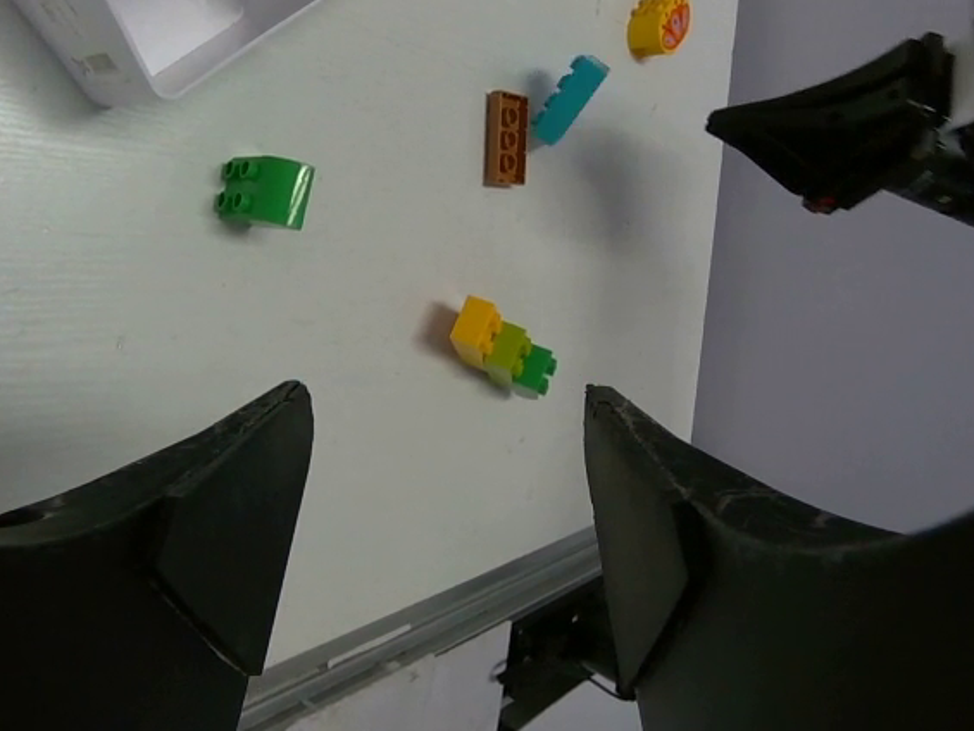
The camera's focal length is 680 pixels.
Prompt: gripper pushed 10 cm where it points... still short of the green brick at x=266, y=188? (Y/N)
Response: Y

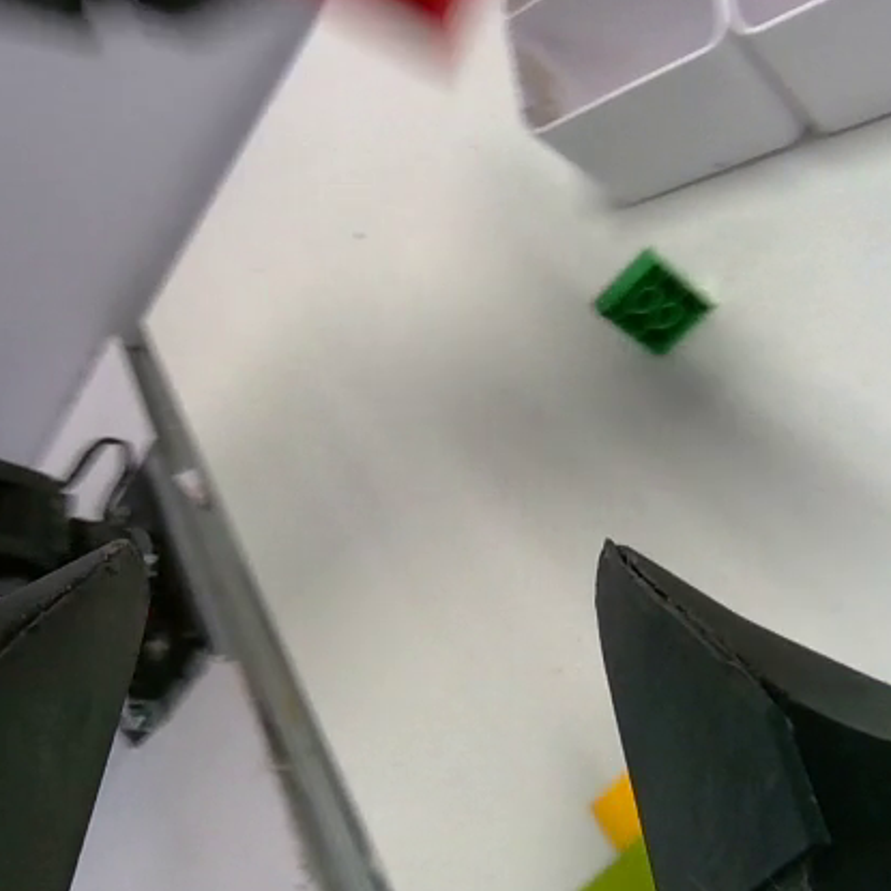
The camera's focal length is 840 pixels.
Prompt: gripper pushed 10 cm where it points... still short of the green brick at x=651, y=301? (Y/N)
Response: Y

